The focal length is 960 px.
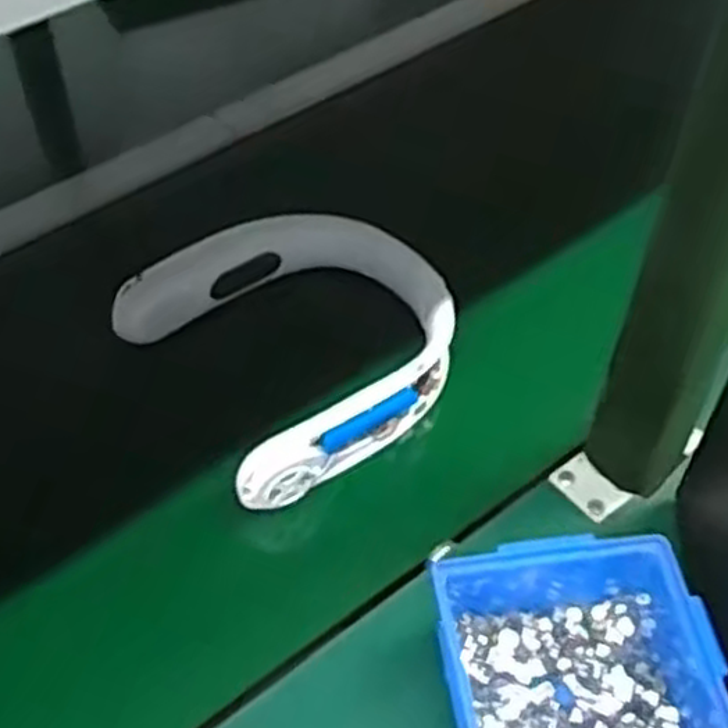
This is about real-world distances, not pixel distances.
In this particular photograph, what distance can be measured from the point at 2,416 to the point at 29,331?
0.285 ft

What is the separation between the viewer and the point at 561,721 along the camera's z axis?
50.2cm

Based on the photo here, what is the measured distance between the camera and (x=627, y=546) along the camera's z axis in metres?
0.505

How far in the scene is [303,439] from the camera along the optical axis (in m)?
0.582

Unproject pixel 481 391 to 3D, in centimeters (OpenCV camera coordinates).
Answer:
(8.0, 1.8, 67.2)

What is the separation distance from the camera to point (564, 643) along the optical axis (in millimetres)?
529

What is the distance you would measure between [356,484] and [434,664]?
151 mm

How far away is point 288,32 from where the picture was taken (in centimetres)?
134.3

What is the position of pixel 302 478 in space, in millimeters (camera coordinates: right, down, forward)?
(-39, 69, 586)

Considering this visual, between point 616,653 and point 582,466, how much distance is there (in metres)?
0.124

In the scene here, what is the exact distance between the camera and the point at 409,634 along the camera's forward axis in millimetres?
522

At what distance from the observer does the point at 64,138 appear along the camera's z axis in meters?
1.290

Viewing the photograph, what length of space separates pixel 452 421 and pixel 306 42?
0.877m

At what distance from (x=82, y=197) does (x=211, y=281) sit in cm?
21.6

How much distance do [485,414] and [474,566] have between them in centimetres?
18.2

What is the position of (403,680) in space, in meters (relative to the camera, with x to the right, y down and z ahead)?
(0.019, 0.164, 0.509)

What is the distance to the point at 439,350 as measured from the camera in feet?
2.106

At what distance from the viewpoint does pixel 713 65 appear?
0.393 metres
